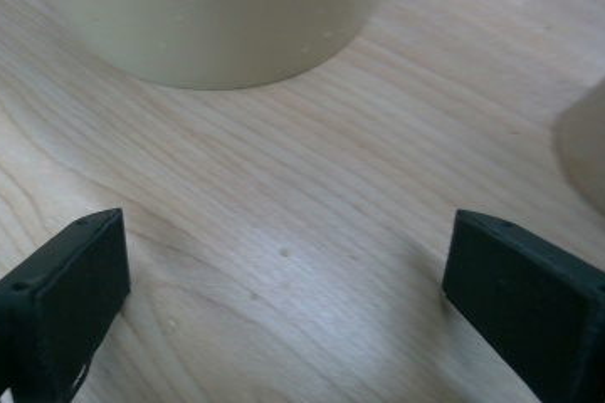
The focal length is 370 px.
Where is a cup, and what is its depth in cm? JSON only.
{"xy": [187, 44], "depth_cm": 11.1}
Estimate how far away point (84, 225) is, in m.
0.08
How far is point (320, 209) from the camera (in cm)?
11.2
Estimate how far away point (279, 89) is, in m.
0.13
